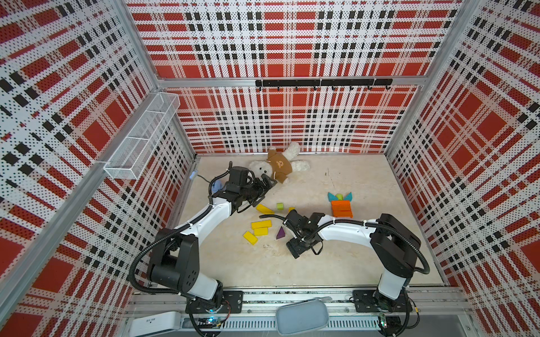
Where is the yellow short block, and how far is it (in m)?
(258, 231), 0.915 m
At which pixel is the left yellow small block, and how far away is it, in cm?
(251, 238), 90.6 cm
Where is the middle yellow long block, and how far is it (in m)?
(264, 224), 0.950 m
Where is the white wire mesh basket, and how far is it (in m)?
(129, 162), 0.693 m
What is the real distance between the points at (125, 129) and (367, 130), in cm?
112.4
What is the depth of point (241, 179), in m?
0.70
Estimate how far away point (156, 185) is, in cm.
92.8
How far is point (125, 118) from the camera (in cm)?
75.3
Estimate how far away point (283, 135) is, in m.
1.20
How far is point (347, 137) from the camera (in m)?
1.22
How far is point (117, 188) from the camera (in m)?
0.71
